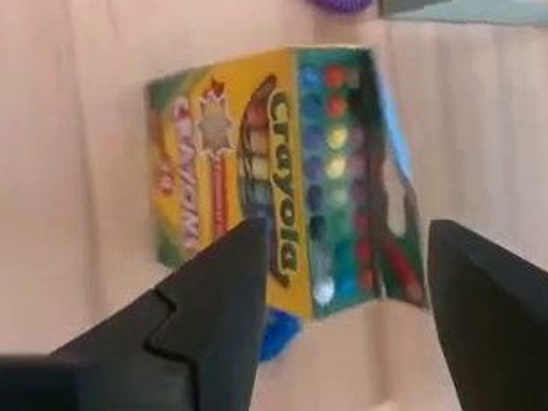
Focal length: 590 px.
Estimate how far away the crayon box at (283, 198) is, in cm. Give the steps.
True size ≈ 7.1 cm
Edge pixels: (265, 53), (298, 316)
Size in the image = √((298 − 265)² + (316 − 53)²) = 265 px
Distance from the camera = focal length × true size ÷ size in the image = 590 × 7.1 ÷ 265 = 15.8 cm
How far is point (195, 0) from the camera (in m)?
0.24
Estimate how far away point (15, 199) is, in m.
0.20
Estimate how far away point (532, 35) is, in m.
0.39
